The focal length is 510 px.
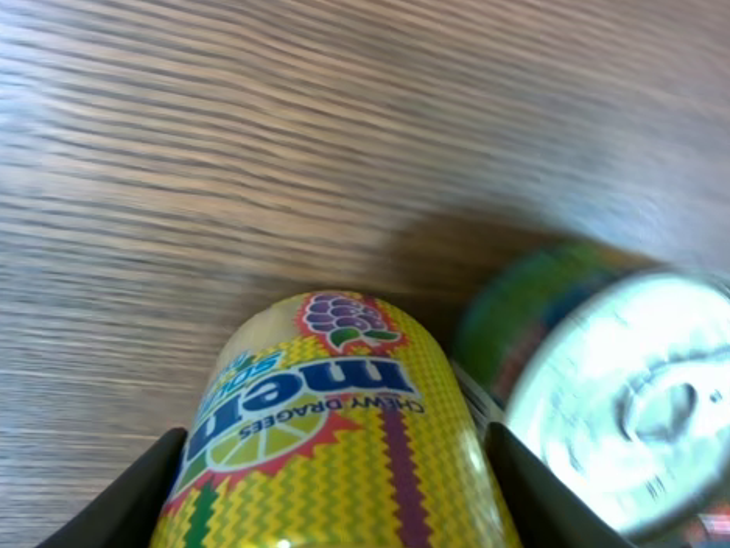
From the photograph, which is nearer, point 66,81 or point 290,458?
point 290,458

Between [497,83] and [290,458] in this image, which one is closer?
[290,458]

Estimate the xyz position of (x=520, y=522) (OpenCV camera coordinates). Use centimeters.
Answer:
(2.3, 3.6, 7.4)

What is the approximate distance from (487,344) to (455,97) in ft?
0.196

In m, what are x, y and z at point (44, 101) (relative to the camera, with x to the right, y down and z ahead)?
(-0.065, -0.035, 0.098)

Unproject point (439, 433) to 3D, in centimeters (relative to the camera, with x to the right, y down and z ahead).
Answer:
(1.1, 2.4, 7.6)

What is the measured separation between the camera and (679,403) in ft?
0.400

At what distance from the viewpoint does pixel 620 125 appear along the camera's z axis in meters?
0.133

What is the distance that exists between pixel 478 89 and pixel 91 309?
10.4cm

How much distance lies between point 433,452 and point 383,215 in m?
0.066

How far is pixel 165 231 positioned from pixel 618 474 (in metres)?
0.121

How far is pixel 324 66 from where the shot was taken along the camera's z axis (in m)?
0.111

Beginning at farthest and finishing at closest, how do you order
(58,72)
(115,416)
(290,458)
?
(115,416) > (58,72) > (290,458)

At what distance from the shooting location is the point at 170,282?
0.114m

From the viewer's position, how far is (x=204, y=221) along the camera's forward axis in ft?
0.370

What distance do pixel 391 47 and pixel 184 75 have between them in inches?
1.79

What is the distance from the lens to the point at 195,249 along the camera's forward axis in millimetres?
114

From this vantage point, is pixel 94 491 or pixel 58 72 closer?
pixel 58 72

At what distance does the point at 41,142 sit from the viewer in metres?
0.100

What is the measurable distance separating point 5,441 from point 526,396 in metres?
0.121

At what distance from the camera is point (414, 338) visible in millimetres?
104

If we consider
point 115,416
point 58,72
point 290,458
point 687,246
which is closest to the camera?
point 290,458

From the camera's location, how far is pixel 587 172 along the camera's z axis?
0.135m
